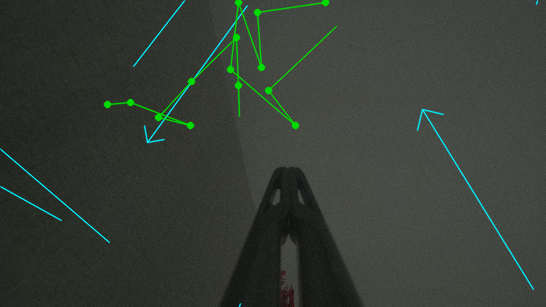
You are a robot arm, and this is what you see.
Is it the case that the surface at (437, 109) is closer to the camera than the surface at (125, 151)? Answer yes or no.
no

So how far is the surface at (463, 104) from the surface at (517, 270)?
Approximately 69.5cm.

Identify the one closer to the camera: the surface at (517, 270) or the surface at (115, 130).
The surface at (115, 130) is in front.

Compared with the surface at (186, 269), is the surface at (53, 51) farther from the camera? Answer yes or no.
no

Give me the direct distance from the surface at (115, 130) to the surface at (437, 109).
Roughly 66.5cm in a straight line.

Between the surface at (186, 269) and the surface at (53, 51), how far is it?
22.5cm or so.

